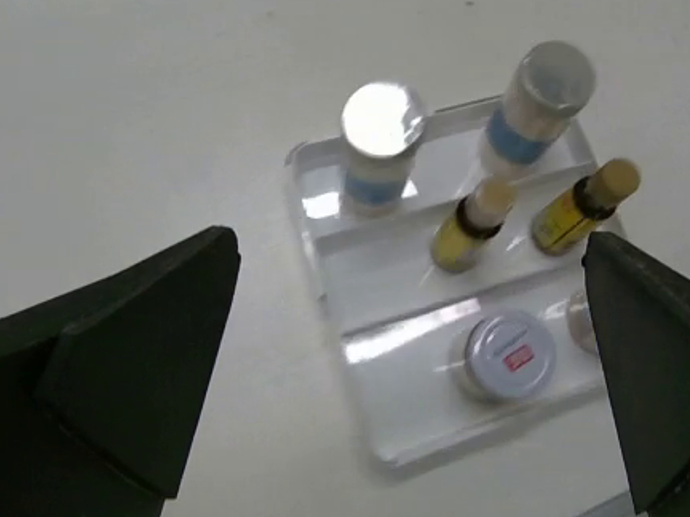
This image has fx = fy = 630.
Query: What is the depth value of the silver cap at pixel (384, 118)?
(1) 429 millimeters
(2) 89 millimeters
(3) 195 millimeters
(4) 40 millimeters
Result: (1)
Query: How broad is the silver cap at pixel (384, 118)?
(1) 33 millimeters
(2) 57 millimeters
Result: (2)
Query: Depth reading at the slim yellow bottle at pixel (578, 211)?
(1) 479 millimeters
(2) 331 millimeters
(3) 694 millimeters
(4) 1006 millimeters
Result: (1)
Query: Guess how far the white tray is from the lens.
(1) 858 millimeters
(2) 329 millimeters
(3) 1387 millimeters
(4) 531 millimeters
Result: (4)
